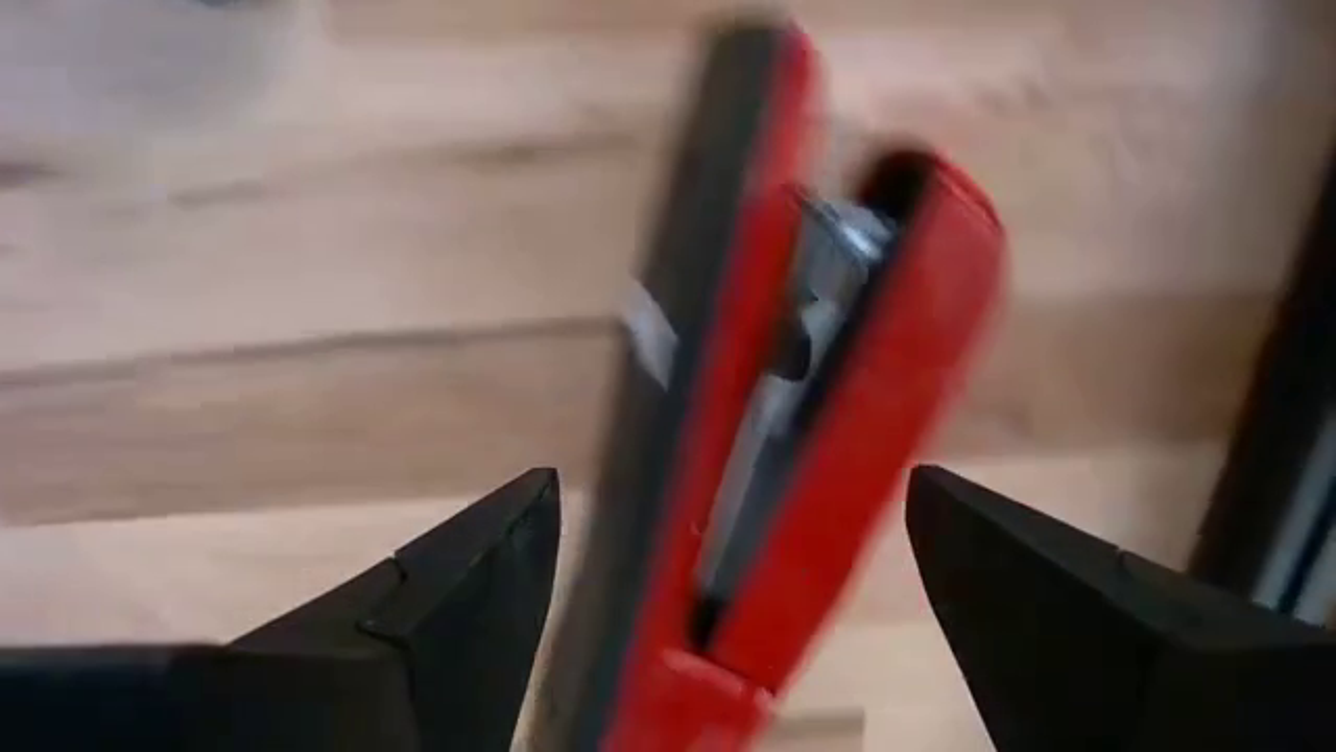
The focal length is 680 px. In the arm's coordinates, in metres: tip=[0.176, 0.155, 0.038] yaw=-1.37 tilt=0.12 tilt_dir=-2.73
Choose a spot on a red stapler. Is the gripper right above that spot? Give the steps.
Red stapler: pixel (785, 379)
Going straight down, the gripper lands at: (738, 455)
Error right in the image ≈ 0.008 m
Error up in the image ≈ 0.013 m
Image right, in the arm's axes = (cos(yaw), sin(yaw)) = (cos(-1.37), sin(-1.37)) = (0.199, -0.980)
Image up, in the arm's axes = (-sin(yaw), cos(yaw)) = (0.980, 0.199)
Move = error right × image right + error up × image up = 0.008 × (0.199, -0.980) + 0.013 × (0.980, 0.199) = (0.014, -0.005) m
Goal = tip + move = (0.176, 0.155) + (0.014, -0.005) = (0.190, 0.150) m
Length of the move = √(0.014² + (-0.005)²) = 0.015 m
Lined up (within 0.02 m)? 0.015 < 0.02, so yes
